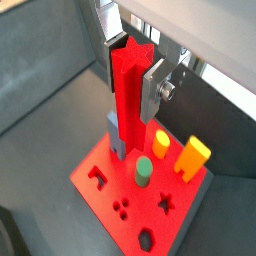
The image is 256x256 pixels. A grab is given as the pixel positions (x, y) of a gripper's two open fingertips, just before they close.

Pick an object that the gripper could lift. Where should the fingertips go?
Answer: [[176, 140], [212, 170]]

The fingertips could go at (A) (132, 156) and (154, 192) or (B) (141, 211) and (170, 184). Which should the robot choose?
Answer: A

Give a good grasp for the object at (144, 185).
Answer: [[130, 168], [154, 180]]

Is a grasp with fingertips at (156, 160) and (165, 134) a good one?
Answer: Yes

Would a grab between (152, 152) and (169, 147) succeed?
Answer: Yes

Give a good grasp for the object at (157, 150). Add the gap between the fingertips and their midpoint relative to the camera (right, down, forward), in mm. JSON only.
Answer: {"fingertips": [[150, 140], [167, 157]], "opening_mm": 48, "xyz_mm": [80, 36, 368]}

